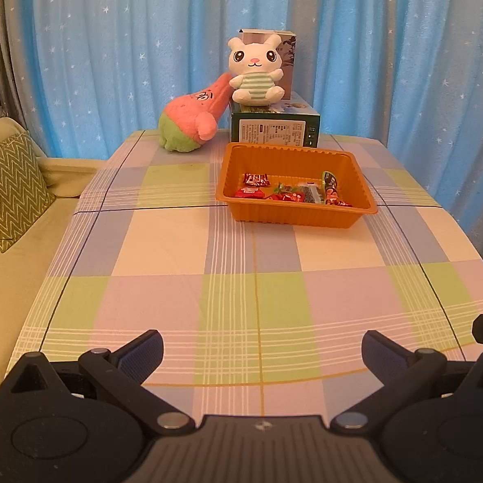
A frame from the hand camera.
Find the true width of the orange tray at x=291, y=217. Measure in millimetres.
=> 273
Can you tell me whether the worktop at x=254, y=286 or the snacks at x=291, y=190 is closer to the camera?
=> worktop
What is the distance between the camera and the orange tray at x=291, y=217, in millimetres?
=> 523
